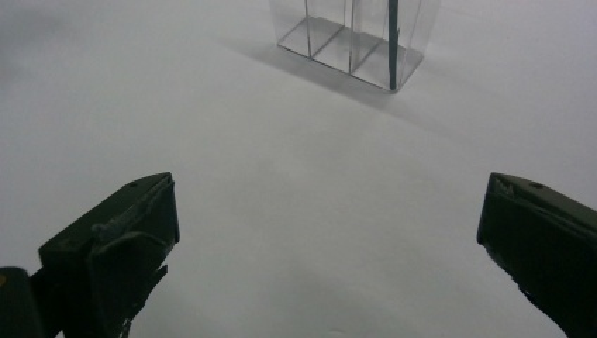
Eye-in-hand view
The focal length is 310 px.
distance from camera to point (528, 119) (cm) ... 22.6
